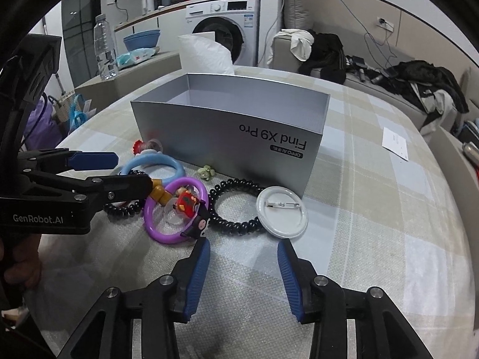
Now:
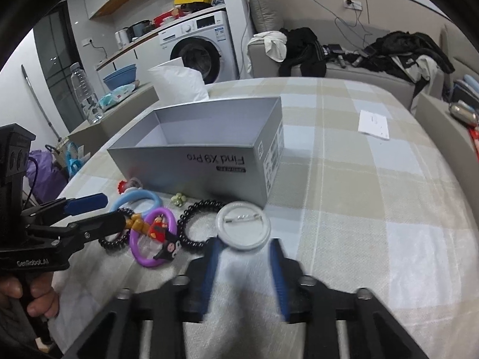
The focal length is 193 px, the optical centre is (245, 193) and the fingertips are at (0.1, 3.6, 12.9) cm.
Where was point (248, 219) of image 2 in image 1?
[288, 207]
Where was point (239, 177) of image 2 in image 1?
[290, 161]
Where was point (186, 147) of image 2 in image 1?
[242, 115]
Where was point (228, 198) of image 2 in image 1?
[267, 181]
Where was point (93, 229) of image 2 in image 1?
[119, 189]
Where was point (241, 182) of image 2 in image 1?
[290, 168]
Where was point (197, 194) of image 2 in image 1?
[227, 171]
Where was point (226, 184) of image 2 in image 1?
[272, 166]
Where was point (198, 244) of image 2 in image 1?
[233, 225]
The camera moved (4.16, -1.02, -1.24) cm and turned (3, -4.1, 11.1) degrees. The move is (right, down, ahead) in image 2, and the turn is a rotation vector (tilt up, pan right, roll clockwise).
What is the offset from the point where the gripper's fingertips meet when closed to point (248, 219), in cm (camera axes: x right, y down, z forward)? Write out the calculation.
Match in image 1: (288, 207)
Lens distortion: small
With the camera's turn undone = (288, 207) rotated by (-3, 4.1, -11.1) degrees = (306, 207)
Shift in x = 306 - 248 = 58 px
Pixels from centre = 306 - 245 = 61 px
Depth = (focal length × move right - pixels from centre × move ahead) / shift = (193 × 4.16 - 61 × (-1.24)) / 58 = (802.88 - (-75.64)) / 58 = 878.52 / 58 = 15.1 cm
Right of the camera = (x - centre x) × depth / focal length = (248 - 245) × 15.1 / 193 = 0.2 cm
Down from the camera = (y - centre y) × depth / focal length = (219 - 193) × 15.1 / 193 = 2.0 cm
Offset = (right, down, depth) - fingertips = (0.2, 2.0, 15.1) - (0.1, 3.6, 12.9) = (0.1, -1.6, 2.2) cm
Between the fingers? no
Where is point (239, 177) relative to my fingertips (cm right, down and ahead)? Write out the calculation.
Match in image 1: (290, 161)
Lens distortion: small
With the camera's turn undone = (290, 161) rotated by (-3, 4.1, -11.1) degrees = (298, 161)
Shift in x = 298 - 239 = 59 px
Pixels from centre = 298 - 245 = 53 px
Depth = (focal length × move right - pixels from centre × move ahead) / shift = (193 × 4.16 - 53 × (-1.24)) / 59 = (802.88 - (-65.72)) / 59 = 868.6 / 59 = 14.7 cm
Right of the camera = (x - centre x) × depth / focal length = (239 - 245) × 14.7 / 193 = -0.5 cm
Down from the camera = (y - centre y) × depth / focal length = (177 - 193) × 14.7 / 193 = -1.2 cm
Offset = (right, down, depth) - fingertips = (-0.5, -1.2, 14.7) - (0.1, 3.6, 12.9) = (-0.6, -4.8, 1.8) cm
Between the fingers? no
